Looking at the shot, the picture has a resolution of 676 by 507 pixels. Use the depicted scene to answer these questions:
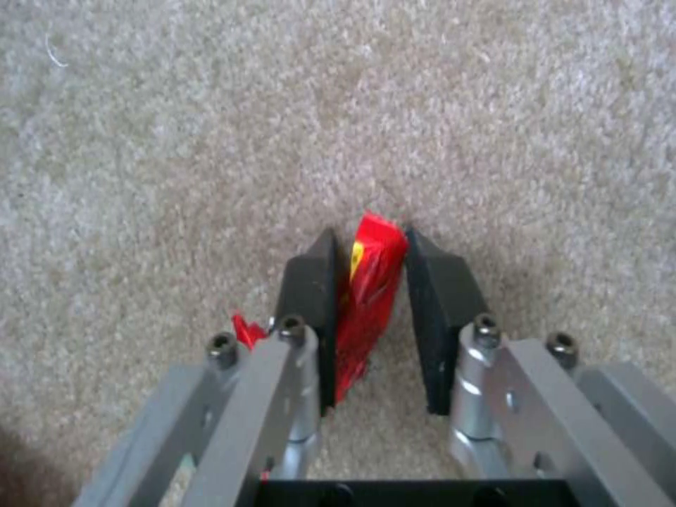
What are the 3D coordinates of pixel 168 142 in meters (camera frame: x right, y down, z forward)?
(-0.074, -0.036, 0.148)

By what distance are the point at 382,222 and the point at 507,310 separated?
0.058 meters

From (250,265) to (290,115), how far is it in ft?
0.169

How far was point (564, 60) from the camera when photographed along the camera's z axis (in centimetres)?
13.5

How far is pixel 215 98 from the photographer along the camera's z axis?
0.144 metres

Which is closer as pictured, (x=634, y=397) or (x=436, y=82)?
(x=634, y=397)

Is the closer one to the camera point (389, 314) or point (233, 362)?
point (233, 362)

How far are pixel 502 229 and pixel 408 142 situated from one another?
4.8cm

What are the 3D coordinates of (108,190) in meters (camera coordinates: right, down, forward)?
(-0.102, -0.021, 0.149)

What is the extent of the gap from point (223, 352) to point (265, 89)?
9.1cm

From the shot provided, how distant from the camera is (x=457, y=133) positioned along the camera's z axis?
0.465 feet

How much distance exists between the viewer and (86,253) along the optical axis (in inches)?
5.88

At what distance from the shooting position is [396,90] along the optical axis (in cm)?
14.2

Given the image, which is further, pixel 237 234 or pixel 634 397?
pixel 237 234

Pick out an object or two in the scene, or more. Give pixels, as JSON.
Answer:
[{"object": "tiny red wrapper", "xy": [366, 296]}]

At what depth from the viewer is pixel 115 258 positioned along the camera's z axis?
15.1 centimetres

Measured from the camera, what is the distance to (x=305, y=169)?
0.479ft

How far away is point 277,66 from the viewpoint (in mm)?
142
